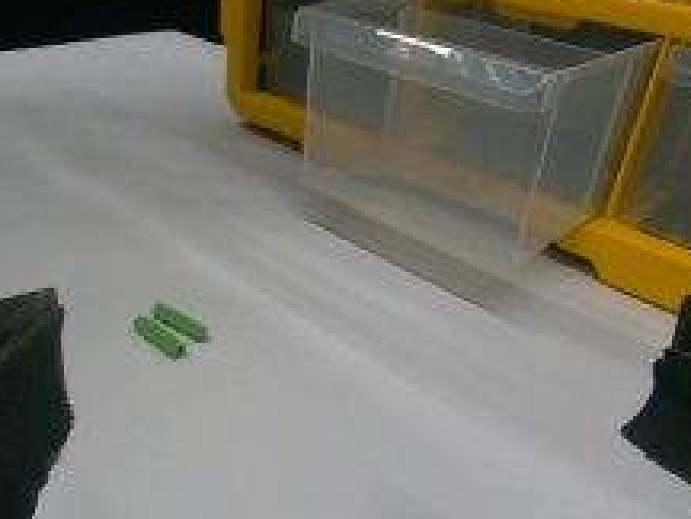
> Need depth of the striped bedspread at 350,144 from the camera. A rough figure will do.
I can't spot any striped bedspread.
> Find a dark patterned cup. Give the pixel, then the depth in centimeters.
I'd need a view that shows the dark patterned cup, and this one doesn't.
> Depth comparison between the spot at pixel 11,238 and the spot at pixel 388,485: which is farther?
the spot at pixel 11,238
